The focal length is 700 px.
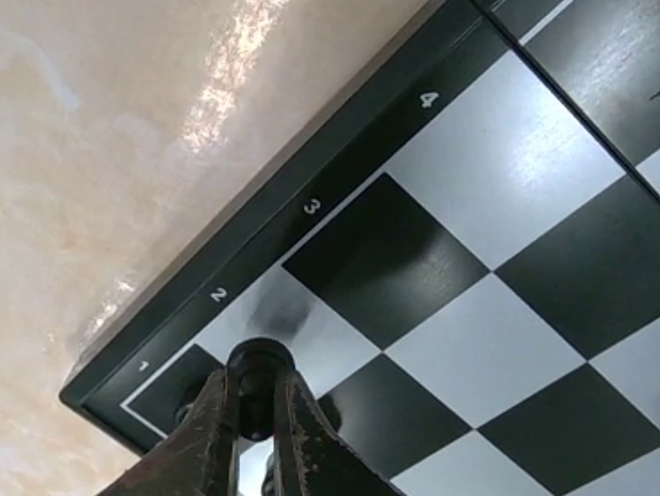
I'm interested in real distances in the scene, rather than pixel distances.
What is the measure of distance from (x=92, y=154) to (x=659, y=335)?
13.2 cm

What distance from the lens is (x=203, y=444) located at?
9.7cm

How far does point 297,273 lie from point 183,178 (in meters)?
0.036

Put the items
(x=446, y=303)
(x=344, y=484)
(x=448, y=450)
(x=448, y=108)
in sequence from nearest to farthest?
(x=344, y=484) → (x=448, y=108) → (x=446, y=303) → (x=448, y=450)

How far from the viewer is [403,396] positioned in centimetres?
16.7

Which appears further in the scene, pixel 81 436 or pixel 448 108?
pixel 81 436

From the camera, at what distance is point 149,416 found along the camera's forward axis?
18.0cm

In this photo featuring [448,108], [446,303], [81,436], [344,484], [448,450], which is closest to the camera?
[344,484]

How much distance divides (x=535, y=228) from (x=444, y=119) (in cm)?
2.9

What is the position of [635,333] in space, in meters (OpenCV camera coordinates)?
(0.064, 0.018, 0.151)

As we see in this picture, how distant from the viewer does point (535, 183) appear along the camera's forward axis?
5.40 inches

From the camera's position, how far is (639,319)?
0.149 metres

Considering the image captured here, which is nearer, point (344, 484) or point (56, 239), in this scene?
point (344, 484)

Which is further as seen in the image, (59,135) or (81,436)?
(81,436)

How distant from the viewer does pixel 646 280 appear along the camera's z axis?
145 mm

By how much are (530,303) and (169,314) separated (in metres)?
0.081

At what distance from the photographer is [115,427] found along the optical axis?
0.605 feet

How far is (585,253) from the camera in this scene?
5.63 inches

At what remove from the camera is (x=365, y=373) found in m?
0.165

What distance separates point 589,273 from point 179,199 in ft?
0.301

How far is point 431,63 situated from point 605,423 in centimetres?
9.4

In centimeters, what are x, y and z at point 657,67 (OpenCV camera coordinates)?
(5.5, -3.0, 12.4)

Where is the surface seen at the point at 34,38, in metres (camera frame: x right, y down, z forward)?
(-0.064, -0.045, 0.149)
